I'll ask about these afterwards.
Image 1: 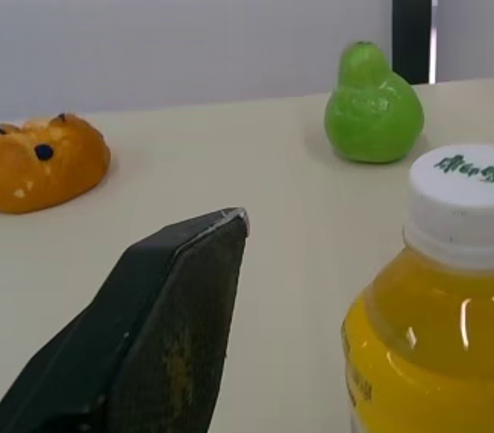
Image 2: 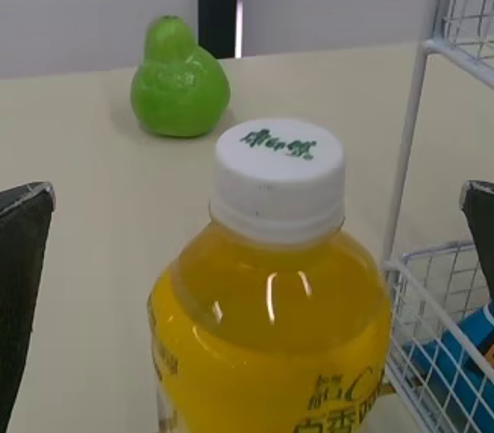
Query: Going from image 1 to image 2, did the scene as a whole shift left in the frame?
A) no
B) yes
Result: B)
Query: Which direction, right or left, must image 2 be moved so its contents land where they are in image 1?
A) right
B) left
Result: A)
